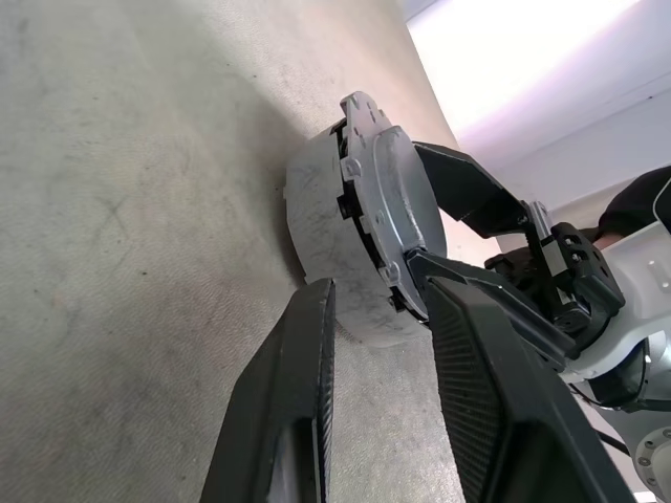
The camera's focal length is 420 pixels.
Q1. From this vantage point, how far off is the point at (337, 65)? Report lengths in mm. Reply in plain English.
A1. The depth of the point at (337, 65) is 282 mm.

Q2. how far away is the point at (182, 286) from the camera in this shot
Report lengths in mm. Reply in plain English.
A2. The point at (182, 286) is at a depth of 107 mm.

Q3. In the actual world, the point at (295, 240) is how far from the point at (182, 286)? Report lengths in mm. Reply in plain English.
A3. Straight-line distance, the point at (295, 240) to the point at (182, 286): 47 mm.

